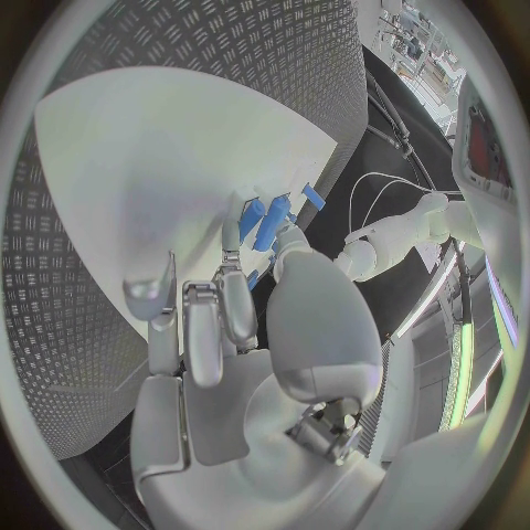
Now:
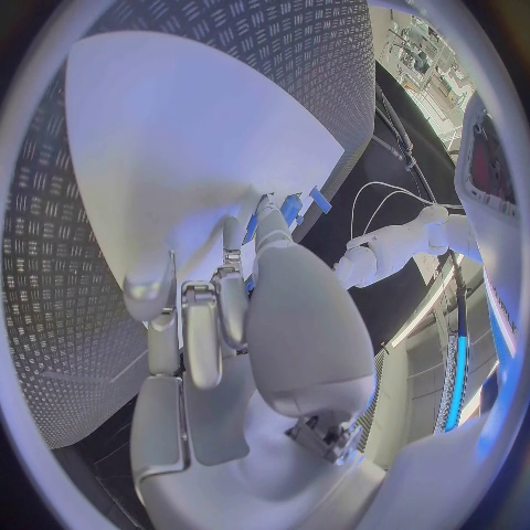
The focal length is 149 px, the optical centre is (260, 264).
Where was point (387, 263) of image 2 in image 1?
[387, 255]
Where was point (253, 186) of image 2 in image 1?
[236, 192]
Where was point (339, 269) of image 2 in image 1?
[338, 265]
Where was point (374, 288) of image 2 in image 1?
[376, 281]
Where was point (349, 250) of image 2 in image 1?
[347, 244]
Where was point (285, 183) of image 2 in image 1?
[274, 185]
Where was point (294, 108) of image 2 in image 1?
[276, 108]
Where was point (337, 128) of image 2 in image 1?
[327, 123]
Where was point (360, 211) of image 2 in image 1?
[357, 204]
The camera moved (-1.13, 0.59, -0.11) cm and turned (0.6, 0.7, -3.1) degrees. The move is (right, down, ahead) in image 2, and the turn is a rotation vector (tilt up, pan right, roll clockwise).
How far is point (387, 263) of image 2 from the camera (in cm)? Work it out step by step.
In image 1: (387, 255)
Lens distortion: too large to triangulate
Depth: about 30.9 cm
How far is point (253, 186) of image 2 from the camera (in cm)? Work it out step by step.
In image 1: (236, 192)
Lens distortion: too large to triangulate
Depth: about 12.7 cm
